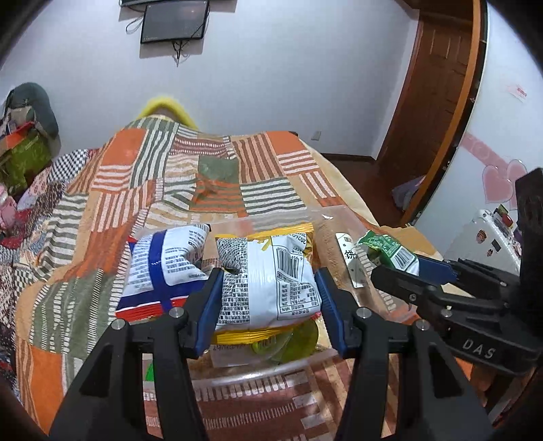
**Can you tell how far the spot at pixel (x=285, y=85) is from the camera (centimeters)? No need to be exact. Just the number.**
131

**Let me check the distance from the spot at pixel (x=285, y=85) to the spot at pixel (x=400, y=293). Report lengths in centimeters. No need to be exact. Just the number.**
158

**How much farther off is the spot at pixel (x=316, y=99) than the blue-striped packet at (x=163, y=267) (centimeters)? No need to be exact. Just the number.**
134

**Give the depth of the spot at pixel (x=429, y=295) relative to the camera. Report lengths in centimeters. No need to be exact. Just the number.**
9

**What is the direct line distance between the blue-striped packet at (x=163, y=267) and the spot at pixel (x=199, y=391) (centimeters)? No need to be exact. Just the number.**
13

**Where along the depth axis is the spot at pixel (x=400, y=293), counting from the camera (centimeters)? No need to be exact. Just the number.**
11

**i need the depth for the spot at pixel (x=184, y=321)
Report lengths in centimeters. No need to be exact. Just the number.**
7

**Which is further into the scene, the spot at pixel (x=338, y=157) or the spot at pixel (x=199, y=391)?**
spot at pixel (x=338, y=157)

